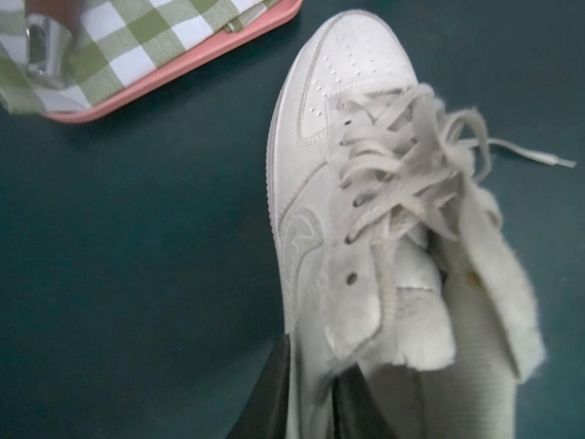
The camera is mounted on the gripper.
Lining my fingers up with the shoe takes a sideways move of 0.032 m to the right.
To bring the jaws onto the shoe vertically in the wrist view, the gripper should travel 0.027 m up.
Centering the tool tip on the tongue calls for a sideways translation of 0.029 m to the right.
The gripper is lined up with the pink tray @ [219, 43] once it moves 0.071 m to the left and 0.112 m up.
The gripper's remaining advance to be level with the pink tray is 0.155 m.
